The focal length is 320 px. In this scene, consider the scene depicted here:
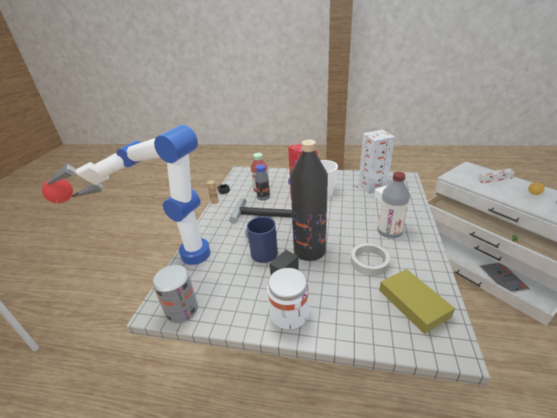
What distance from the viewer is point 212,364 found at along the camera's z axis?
146.9 cm

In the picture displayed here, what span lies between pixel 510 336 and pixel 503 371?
0.20m

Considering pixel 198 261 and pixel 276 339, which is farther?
pixel 198 261

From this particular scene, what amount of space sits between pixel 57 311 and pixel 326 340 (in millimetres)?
1795

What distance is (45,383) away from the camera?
56.72 inches

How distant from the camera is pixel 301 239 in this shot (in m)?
0.79

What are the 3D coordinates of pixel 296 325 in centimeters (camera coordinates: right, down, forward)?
(3.7, 24.1, 65.2)

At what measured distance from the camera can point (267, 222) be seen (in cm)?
84.3

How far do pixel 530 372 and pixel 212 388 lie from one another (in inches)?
53.89

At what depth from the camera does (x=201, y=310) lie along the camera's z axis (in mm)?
717

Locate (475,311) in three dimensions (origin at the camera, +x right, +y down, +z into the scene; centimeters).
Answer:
(100.5, 52.5, 161.4)

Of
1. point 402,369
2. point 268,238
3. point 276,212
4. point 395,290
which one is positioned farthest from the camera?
point 276,212

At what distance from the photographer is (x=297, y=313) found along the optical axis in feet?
2.08

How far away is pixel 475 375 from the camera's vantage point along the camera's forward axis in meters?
0.56

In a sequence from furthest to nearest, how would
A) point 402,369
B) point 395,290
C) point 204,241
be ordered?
point 204,241 > point 395,290 > point 402,369

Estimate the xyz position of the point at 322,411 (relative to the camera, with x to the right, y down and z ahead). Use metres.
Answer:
(0.176, 0.816, 1.274)

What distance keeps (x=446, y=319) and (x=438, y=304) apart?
0.03m

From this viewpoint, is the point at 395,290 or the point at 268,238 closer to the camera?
the point at 395,290

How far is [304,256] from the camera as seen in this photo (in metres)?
0.82

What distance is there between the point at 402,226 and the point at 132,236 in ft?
6.67

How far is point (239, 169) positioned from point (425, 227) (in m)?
0.73

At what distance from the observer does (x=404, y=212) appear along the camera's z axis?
0.84 metres
